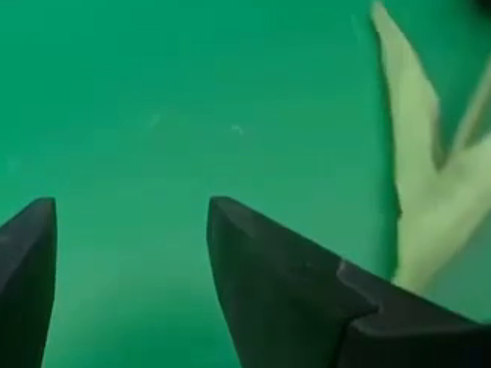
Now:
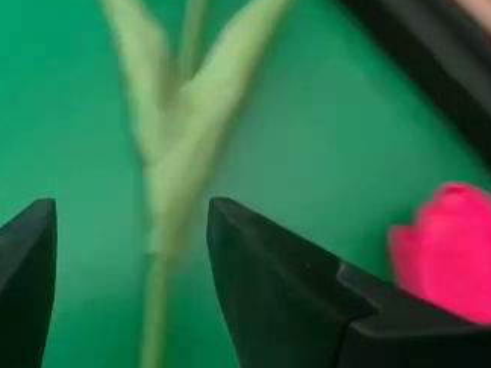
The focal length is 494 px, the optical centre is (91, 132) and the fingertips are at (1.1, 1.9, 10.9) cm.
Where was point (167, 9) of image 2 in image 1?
[451, 77]
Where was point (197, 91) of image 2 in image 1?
[474, 162]
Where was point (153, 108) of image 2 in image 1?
[427, 164]
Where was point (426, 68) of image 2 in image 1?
out of view
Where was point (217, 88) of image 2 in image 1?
out of view
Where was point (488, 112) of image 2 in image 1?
out of view
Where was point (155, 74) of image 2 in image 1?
[431, 134]
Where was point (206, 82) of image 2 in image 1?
[486, 156]
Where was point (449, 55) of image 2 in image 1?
out of view
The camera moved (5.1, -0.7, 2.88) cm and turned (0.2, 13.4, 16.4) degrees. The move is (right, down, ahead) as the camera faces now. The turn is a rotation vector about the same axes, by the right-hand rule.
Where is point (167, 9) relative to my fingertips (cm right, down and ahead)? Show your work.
In image 1: (451, 77)
Lens distortion: small
Without the rotation = (451, 77) rotated by (-0.2, -13.4, -16.4) degrees = (274, 13)
Disparity in x = 274 − 167 = 107 px
Pixels from centre = 274 − 91 = 183 px
Depth = (focal length × move right − pixels from centre × move ahead) / disparity = (494 × 5.1 − 183 × 2.88) / 107 = (2519.4 − 527.04) / 107 = 1992.36 / 107 = 18.6 cm
Right of the camera = (x − centre x) × depth / focal length = (167 − 91) × 18.6 / 494 = 2.9 cm
Down from the camera = (y − centre y) × depth / focal length = (9 − 132) × 18.6 / 494 = -4.6 cm
From the fingertips = (right, down, depth) − fingertips = (2.9, -4.6, 18.6) − (1.1, 1.9, 10.9) = (1.8, -6.5, 7.7) cm
If I closed now, would that point be between the fingertips? no
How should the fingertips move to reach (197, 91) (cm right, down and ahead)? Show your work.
In image 1: (474, 162)
Lens distortion: small
Without the rotation = (474, 162) rotated by (-0.2, -13.4, -16.4) degrees = (310, 80)
Disparity in x = 310 − 197 = 113 px
Pixels from centre = 310 − 91 = 219 px
Depth = (focal length × move right − pixels from centre × move ahead) / disparity = (494 × 5.1 − 219 × 2.88) / 113 = (2519.4 − 630.72) / 113 = 1888.68 / 113 = 16.7 cm
Right of the camera = (x − centre x) × depth / focal length = (197 − 91) × 16.7 / 494 = 3.6 cm
Down from the camera = (y − centre y) × depth / focal length = (91 − 132) × 16.7 / 494 = -1.4 cm
From the fingertips = (right, down, depth) − fingertips = (3.6, -1.4, 16.7) − (1.1, 1.9, 10.9) = (2.5, -3.3, 5.8) cm
If I closed now, would that point be between the fingertips? no
